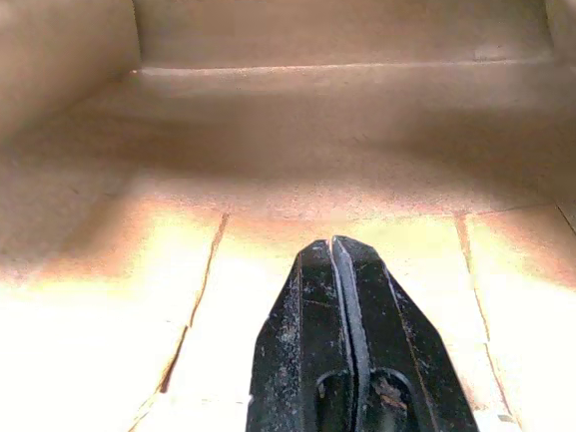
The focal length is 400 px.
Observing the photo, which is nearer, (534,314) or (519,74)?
(534,314)

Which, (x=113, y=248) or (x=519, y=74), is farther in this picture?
(x=519, y=74)

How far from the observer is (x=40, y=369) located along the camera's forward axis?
107 millimetres

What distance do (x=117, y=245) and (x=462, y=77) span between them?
18.8 cm

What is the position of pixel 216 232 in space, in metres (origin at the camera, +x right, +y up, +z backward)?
(-0.026, -0.006, -0.144)

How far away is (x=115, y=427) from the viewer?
0.09m

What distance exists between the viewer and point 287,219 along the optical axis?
5.75 inches

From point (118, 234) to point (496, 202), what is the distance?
0.451 ft

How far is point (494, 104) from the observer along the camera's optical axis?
18.8 cm

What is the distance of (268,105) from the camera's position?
0.695ft

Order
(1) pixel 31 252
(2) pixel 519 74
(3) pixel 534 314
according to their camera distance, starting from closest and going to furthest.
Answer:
(3) pixel 534 314
(1) pixel 31 252
(2) pixel 519 74

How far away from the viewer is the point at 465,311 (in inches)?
4.17

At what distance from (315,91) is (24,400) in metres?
0.18

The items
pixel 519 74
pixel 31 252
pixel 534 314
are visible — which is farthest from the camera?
pixel 519 74

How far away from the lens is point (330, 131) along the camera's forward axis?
188mm

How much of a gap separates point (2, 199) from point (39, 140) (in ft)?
0.15

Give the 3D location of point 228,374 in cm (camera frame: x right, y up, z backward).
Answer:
(-1.5, -4.0, -9.8)

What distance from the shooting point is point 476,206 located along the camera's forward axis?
5.40 inches

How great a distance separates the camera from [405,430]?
0.06 metres

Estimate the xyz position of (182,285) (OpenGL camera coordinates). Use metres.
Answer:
(-0.034, -0.022, -0.126)

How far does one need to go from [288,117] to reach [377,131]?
0.05 metres

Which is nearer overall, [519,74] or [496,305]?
[496,305]
